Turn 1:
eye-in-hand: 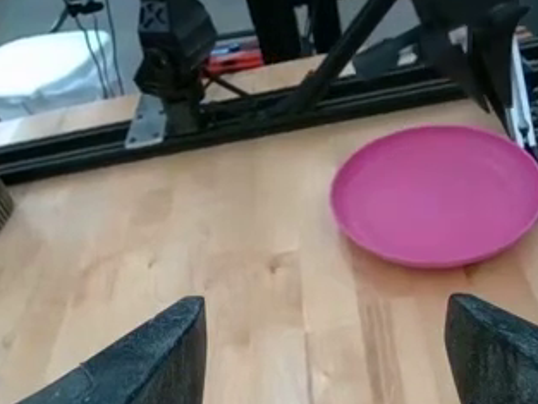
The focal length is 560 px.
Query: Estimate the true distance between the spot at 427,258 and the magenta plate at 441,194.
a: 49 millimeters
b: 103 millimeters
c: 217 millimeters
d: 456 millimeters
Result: b
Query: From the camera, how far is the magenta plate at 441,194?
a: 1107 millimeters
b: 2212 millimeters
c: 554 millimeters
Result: c
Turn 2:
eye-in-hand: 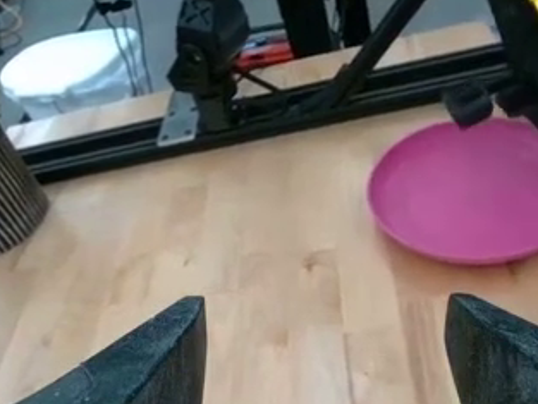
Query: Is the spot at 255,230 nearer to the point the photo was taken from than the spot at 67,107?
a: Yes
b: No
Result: a
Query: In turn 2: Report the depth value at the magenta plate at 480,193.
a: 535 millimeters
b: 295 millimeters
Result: a
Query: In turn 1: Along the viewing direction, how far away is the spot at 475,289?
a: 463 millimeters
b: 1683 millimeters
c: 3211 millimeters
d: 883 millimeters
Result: a
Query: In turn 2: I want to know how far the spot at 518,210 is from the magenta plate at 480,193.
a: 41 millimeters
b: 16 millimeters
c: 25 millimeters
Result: a
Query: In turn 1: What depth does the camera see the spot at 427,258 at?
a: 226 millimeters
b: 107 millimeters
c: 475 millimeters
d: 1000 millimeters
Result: c
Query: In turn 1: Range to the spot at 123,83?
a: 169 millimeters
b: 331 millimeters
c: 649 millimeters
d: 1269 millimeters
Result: d
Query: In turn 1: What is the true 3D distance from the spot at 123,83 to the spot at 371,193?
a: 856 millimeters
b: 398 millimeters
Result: a
